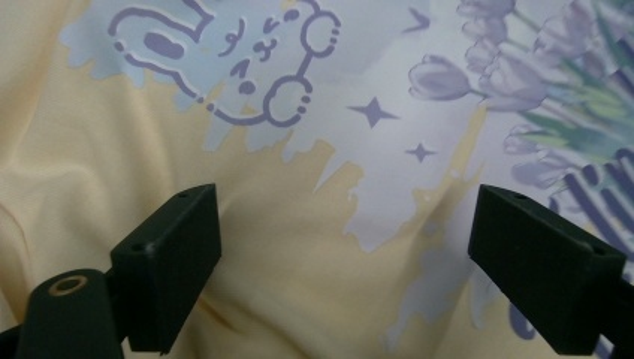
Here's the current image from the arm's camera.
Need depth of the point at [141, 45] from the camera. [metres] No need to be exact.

Its depth is about 0.12 metres.

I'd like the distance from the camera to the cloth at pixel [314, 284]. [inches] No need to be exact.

4 inches or so.

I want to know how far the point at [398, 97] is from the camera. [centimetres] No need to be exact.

Close to 12 centimetres.

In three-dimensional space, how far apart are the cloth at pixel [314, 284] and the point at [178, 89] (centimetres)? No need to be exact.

That's roughly 8 centimetres.

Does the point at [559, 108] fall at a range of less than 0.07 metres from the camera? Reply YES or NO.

NO

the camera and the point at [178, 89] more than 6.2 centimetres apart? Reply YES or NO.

YES

